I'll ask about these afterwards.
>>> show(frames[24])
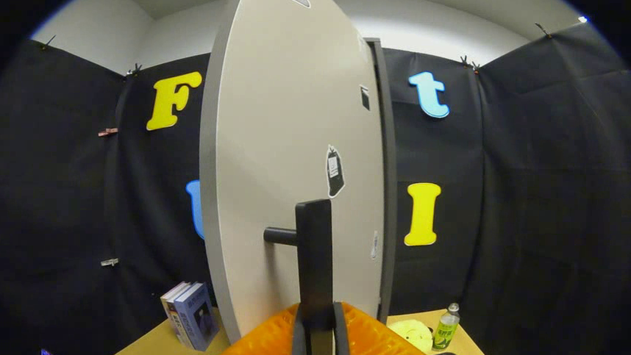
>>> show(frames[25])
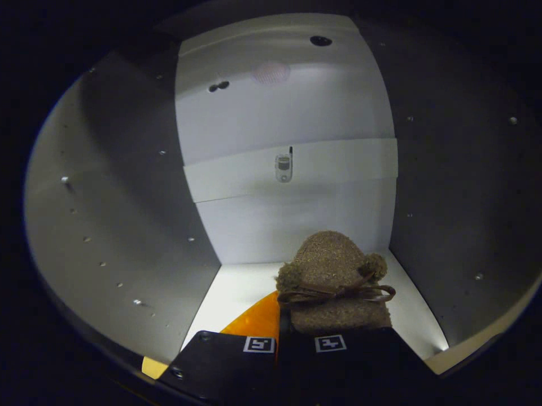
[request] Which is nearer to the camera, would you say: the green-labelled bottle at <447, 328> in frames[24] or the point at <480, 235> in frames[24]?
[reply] green-labelled bottle at <447, 328> in frames[24]
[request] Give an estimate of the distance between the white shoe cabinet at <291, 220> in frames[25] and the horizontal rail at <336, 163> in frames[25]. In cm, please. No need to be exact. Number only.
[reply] 12
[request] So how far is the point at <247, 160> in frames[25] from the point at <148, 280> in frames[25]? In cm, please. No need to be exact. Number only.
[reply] 23
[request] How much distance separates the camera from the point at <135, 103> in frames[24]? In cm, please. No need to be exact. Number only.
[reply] 92
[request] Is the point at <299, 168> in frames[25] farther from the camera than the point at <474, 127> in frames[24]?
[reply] no
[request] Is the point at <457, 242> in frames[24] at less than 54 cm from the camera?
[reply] no
